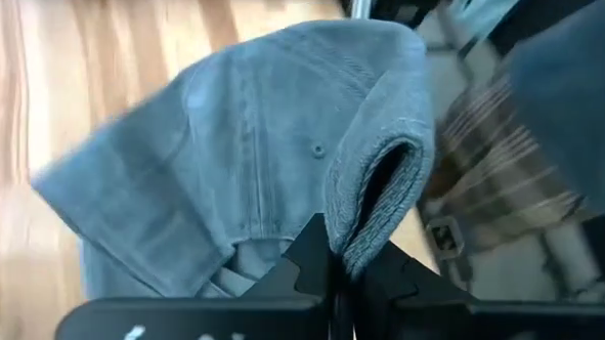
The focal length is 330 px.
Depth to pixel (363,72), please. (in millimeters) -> about 133 mm
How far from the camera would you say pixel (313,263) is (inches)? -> about 2.8 in
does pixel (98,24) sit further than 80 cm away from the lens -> no
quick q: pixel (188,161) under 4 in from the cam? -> no
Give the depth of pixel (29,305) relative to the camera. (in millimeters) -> about 281 mm
